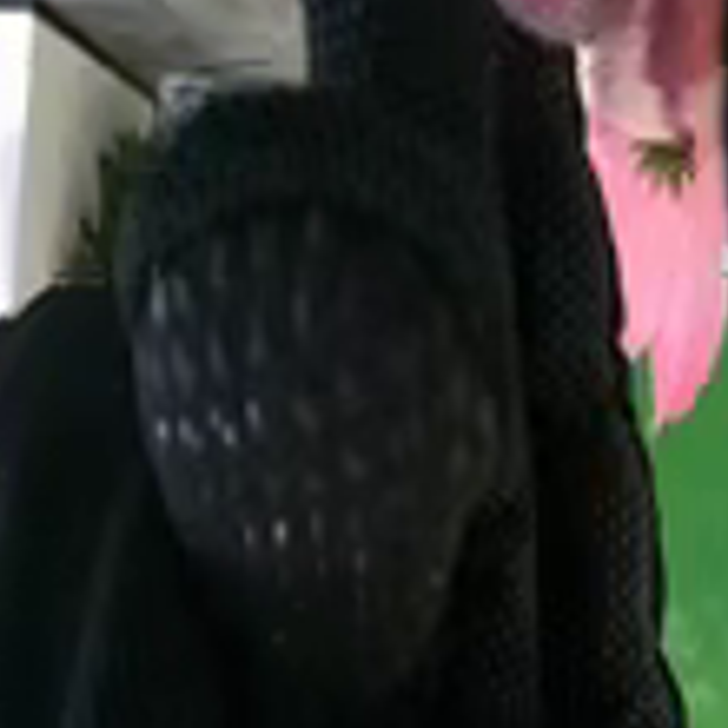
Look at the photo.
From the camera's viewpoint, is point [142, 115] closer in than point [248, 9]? no
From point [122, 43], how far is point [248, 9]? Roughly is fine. 0.6 m
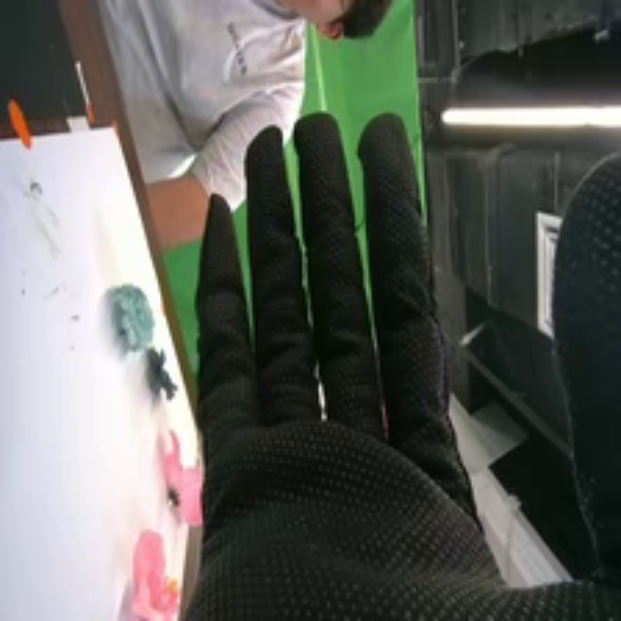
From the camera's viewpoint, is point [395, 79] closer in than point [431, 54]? yes
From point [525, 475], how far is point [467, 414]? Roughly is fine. 0.5 m
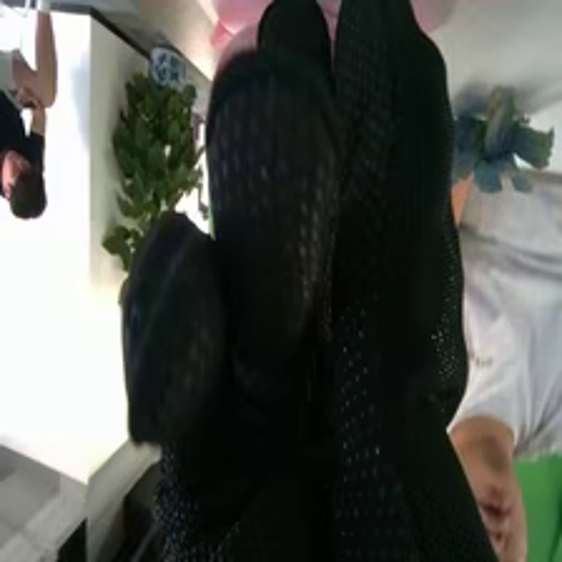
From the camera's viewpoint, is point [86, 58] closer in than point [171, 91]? yes
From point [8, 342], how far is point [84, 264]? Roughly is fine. 0.8 m
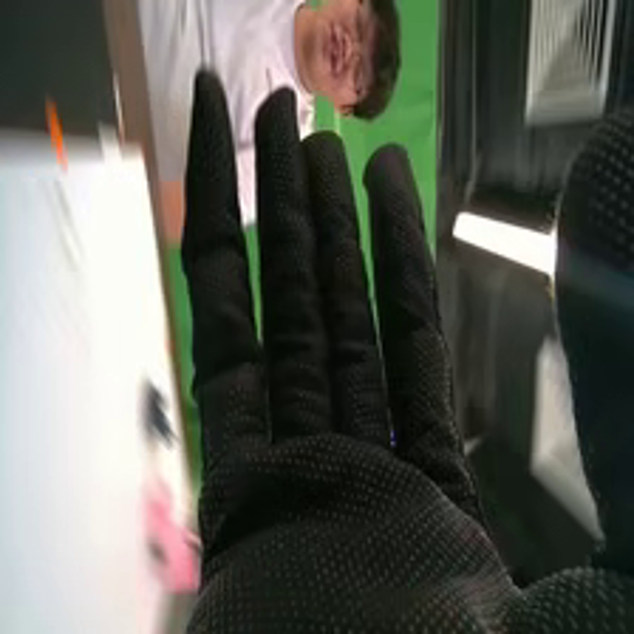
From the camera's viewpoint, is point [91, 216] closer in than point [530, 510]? yes
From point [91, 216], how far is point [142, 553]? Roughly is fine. 0.2 m
